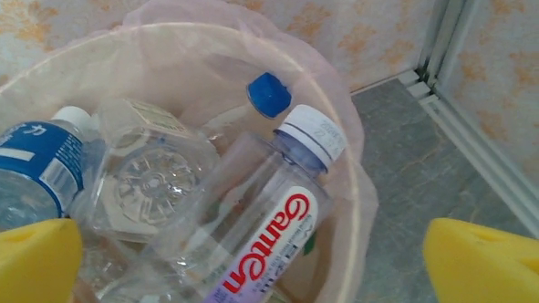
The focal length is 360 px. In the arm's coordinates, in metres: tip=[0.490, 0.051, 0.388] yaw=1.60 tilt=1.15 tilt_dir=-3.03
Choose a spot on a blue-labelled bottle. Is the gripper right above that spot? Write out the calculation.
Blue-labelled bottle: at (24, 172)
Going straight down, the gripper lands at: (282, 290)
Offset right in the picture ≈ -0.149 m
Offset up in the picture ≈ 0.067 m
Picture right, in the arm's axes = (cos(yaw), sin(yaw)) = (cos(1.60), sin(1.60)) = (-0.029, 1.000)
Picture up, in the arm's axes = (-sin(yaw), cos(yaw)) = (-1.000, -0.029)
Move = offset right × picture right + offset up × picture up = -0.149 × (-0.029, 1.000) + 0.067 × (-1.000, -0.029) = (-0.063, -0.151) m
New position = tip + move = (0.490, 0.051) + (-0.063, -0.151) = (0.427, -0.100) m
Distance to move = √((-0.063)² + (-0.151)²) = 0.164 m
Lined up (within 0.02 m)? 0.164 ≥ 0.02, so no
